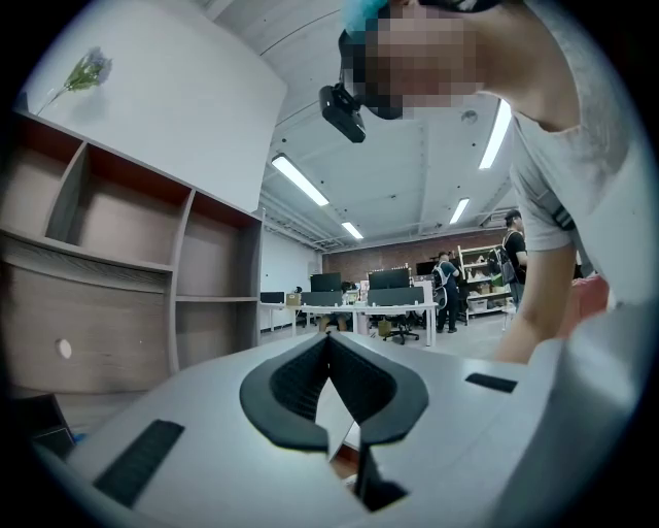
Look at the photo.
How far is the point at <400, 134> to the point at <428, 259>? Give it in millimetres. Estimated: 3743 mm.
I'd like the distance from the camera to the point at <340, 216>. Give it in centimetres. I'd say 373.9 cm.
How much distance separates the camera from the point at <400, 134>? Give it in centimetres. 159.3 cm.
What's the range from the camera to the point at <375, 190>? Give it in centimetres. About 282.4 cm from the camera.
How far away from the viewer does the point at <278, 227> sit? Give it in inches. The depth is 153.8 in.
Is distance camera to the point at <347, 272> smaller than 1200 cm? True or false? true
